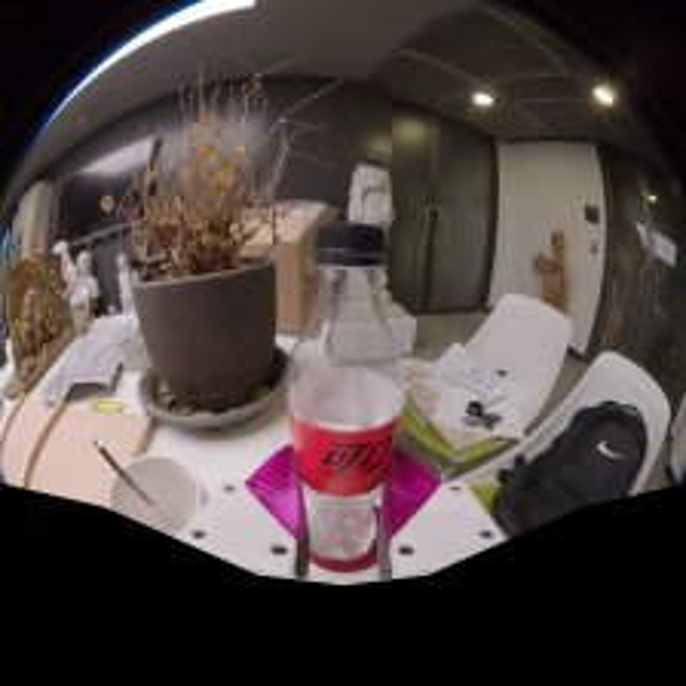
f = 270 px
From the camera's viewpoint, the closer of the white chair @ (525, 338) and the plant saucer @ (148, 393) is the plant saucer.
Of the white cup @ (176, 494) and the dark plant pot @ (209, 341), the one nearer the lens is the white cup.
